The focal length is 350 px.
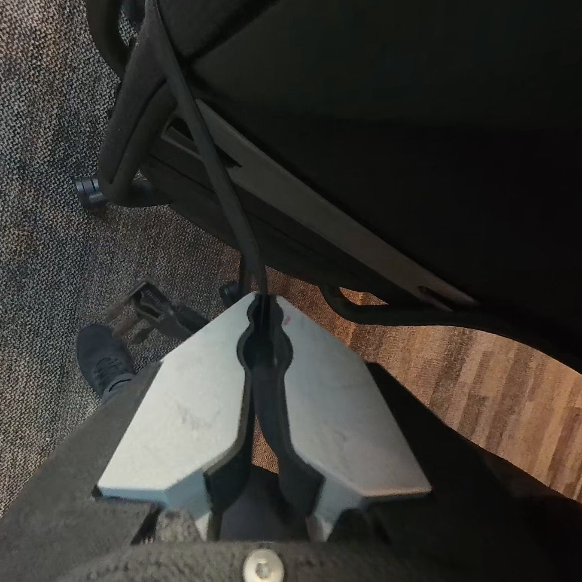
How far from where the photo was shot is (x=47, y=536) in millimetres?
50

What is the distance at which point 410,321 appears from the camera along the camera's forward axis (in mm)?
547

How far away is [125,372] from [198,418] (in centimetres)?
72.2

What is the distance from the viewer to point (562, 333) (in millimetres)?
299

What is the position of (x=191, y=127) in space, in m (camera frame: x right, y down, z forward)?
(-0.045, -0.071, 0.160)

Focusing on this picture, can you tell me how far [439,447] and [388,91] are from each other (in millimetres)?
68

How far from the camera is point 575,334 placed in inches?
11.01

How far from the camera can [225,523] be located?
27.3 centimetres

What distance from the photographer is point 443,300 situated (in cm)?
46.3

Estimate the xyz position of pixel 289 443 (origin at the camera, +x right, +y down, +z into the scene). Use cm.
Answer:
(-0.1, 3.3, 7.0)

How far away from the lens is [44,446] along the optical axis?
734 millimetres

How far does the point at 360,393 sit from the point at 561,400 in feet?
8.24

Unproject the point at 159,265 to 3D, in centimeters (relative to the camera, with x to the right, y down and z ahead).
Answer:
(-32.5, -5.6, 83.3)

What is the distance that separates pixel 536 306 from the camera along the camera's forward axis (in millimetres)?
293

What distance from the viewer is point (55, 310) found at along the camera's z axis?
0.73 meters
